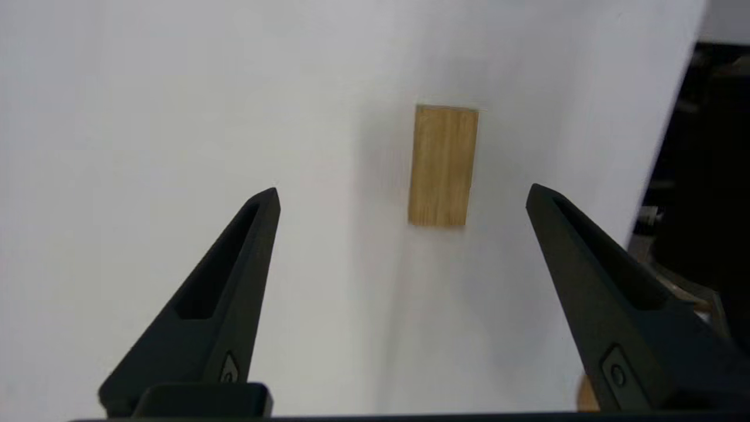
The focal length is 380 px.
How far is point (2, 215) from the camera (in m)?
0.240
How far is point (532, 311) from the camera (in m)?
0.232
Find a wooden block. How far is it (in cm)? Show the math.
Position in the image: (443, 123)
Edge pixels: (438, 225), (447, 107)
Apparent size = √((447 - 438)² + (225 - 107)²) = 118 px
True size ≈ 5.8 cm
Depth = focal length × true size / apparent size = 380 × 5.8 / 118 = 18.7 cm
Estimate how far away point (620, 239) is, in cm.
21.6
